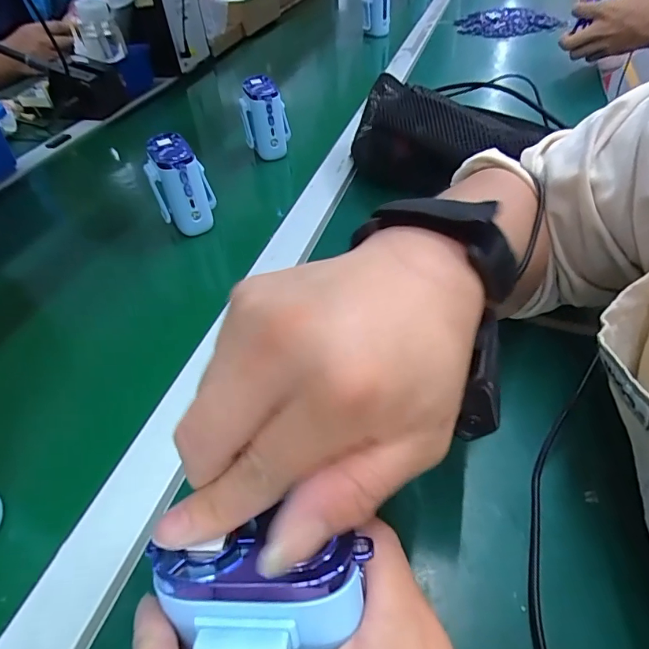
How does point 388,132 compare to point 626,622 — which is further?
point 388,132

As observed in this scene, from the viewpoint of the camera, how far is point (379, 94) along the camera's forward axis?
526 millimetres

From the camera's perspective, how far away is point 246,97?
550mm

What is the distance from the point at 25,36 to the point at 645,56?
1.126 m

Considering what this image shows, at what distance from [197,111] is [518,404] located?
872 millimetres

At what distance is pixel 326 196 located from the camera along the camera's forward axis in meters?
0.503

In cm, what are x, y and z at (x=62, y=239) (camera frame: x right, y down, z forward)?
(-38.2, -12.3, 64.1)

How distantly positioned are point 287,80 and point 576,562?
135.2cm

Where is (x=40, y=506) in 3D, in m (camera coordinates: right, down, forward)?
(-0.301, 0.192, 0.461)

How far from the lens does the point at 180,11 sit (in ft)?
2.679

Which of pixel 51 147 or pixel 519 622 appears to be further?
pixel 51 147

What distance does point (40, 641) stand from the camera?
21.2 centimetres

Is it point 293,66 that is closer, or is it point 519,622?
point 519,622

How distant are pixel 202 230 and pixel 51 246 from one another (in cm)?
30.5

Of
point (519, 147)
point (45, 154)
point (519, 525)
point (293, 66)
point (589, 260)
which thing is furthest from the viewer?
point (293, 66)

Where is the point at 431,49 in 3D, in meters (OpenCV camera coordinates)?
(0.215, -0.555, 0.916)

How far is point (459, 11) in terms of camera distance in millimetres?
1197

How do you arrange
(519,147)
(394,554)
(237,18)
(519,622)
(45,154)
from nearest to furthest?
1. (394,554)
2. (519,622)
3. (519,147)
4. (45,154)
5. (237,18)

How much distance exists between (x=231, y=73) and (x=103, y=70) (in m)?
0.330

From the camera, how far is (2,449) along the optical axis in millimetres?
456

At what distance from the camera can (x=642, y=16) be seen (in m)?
0.632

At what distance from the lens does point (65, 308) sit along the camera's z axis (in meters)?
0.479

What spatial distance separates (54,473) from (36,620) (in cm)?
29.9
